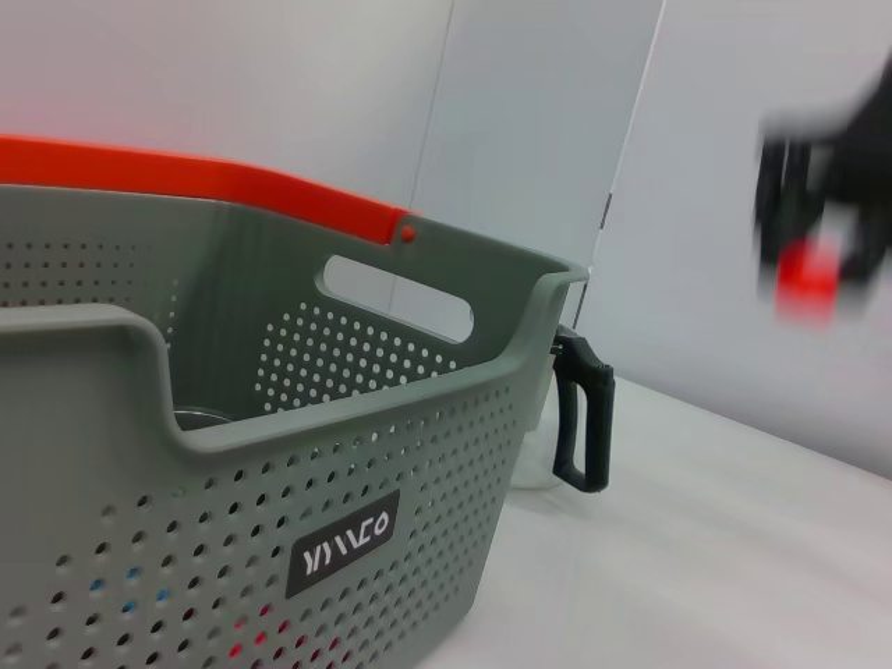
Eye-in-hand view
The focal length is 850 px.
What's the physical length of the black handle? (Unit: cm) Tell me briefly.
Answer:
I'd put the black handle at 11.0 cm.
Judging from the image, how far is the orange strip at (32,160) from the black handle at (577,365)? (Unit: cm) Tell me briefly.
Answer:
Roughly 35.9 cm.
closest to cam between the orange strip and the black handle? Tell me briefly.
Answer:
The closer one is the orange strip.
